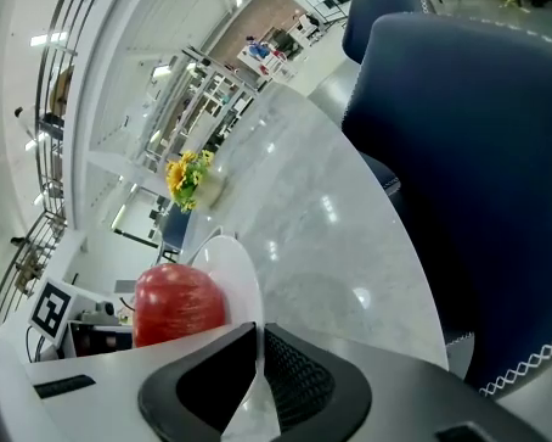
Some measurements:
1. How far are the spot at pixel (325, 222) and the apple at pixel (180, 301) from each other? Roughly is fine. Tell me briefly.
Going straight from the spot at pixel (325, 222) to the apple at pixel (180, 301) covers 15 centimeters.
